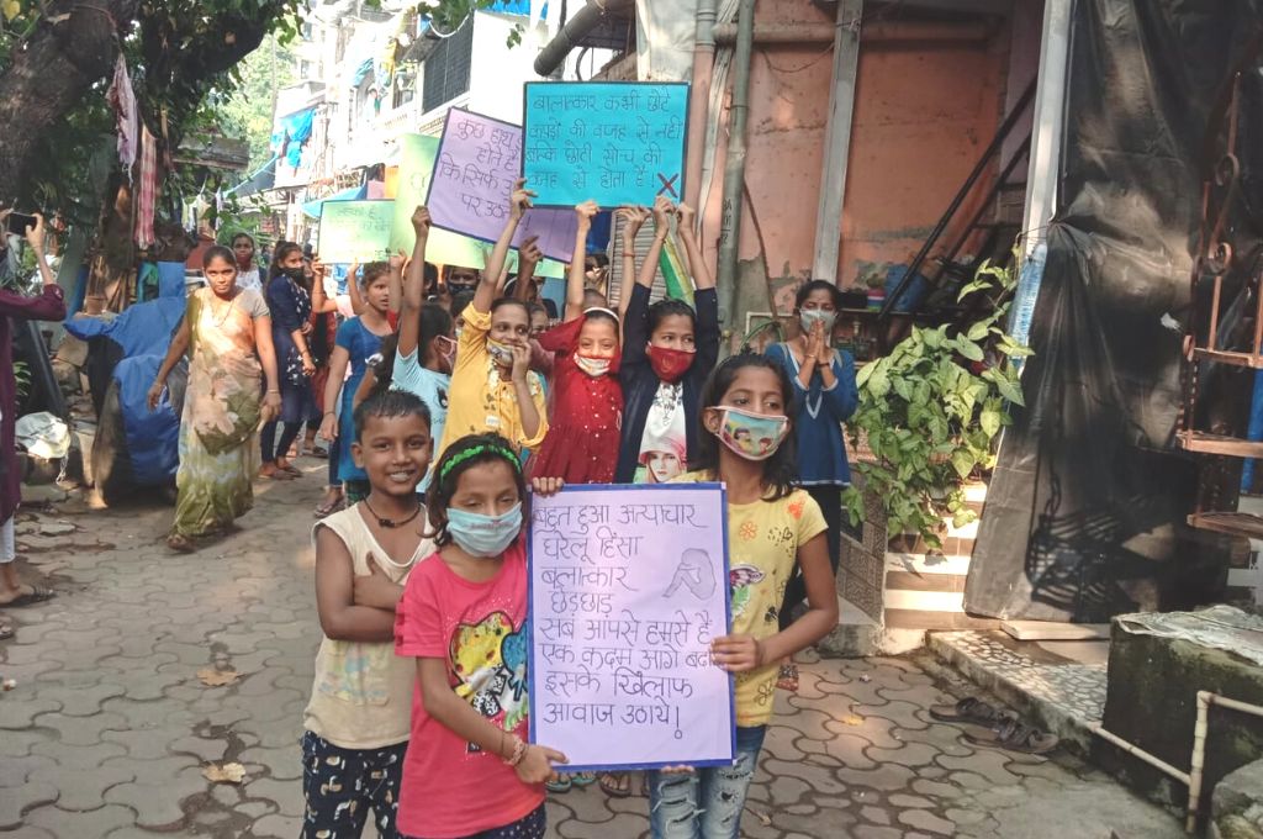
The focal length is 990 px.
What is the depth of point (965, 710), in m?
4.467
